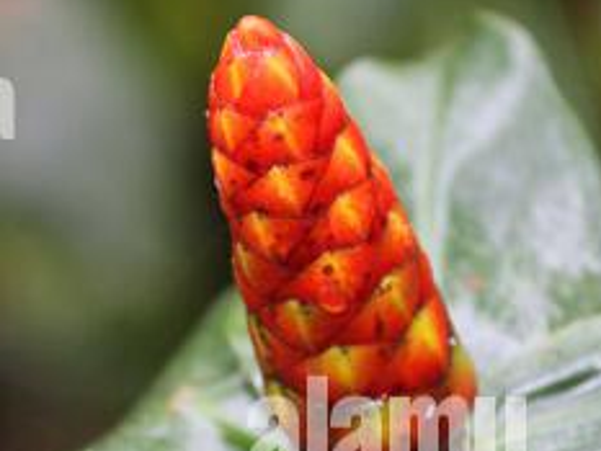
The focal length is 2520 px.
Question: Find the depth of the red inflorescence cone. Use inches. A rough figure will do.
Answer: 17

